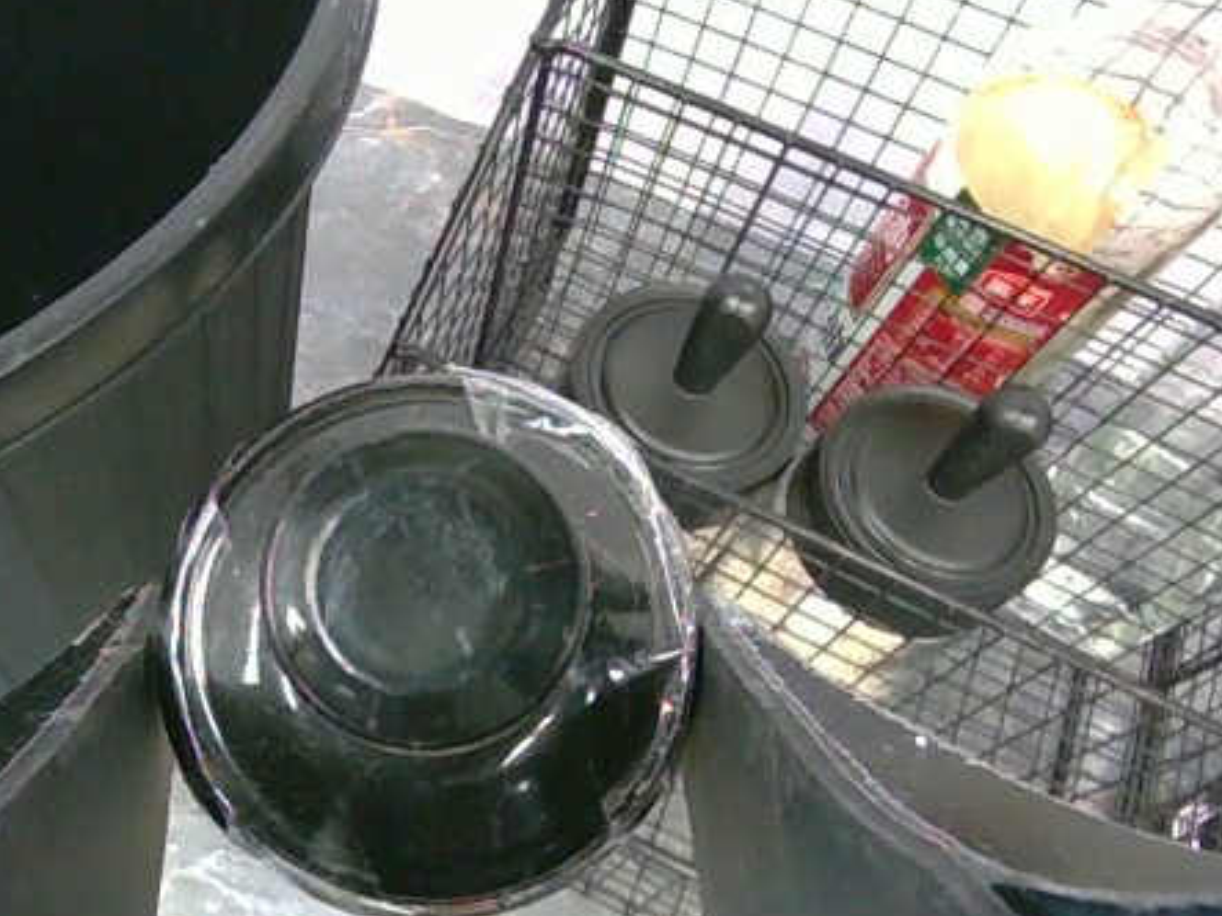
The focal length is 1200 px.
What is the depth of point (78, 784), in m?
0.100
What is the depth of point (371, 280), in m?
0.487
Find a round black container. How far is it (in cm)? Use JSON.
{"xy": [428, 624], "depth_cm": 11.7}
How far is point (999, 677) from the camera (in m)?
0.424
